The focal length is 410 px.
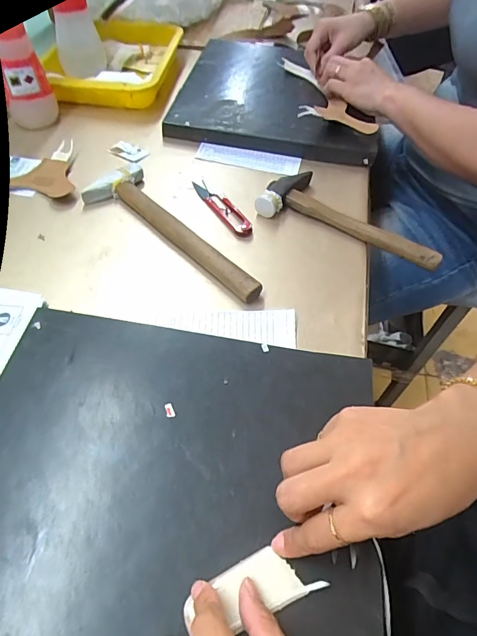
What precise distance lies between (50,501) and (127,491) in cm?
5.1

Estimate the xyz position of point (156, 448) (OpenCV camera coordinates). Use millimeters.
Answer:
(-61, 97, 306)

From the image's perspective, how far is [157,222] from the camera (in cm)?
46.6

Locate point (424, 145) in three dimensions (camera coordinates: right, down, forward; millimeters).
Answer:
(228, -212, 503)

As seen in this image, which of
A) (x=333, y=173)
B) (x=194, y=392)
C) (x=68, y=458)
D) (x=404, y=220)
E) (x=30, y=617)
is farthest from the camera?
(x=404, y=220)

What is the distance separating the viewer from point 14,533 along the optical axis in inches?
10.53

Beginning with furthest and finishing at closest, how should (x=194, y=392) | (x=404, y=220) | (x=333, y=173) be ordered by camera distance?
(x=404, y=220), (x=333, y=173), (x=194, y=392)

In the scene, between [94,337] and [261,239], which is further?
[261,239]

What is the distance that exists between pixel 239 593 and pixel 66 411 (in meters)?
0.178

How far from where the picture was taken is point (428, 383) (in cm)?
120.1

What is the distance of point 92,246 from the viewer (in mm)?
450

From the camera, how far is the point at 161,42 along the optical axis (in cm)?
73.1

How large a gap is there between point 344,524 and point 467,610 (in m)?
0.167

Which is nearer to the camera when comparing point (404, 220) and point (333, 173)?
point (333, 173)

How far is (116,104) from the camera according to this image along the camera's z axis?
24.03 inches

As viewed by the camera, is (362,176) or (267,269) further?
(362,176)

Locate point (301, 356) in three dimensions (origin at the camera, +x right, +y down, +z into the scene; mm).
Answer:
(55, 33, 359)

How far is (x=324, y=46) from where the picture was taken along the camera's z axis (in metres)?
0.661

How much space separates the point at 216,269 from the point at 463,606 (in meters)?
0.347

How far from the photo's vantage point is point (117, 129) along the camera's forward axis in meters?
0.593

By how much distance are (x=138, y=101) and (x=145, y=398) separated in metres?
0.481

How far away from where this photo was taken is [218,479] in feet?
0.962

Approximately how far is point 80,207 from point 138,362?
24.4cm
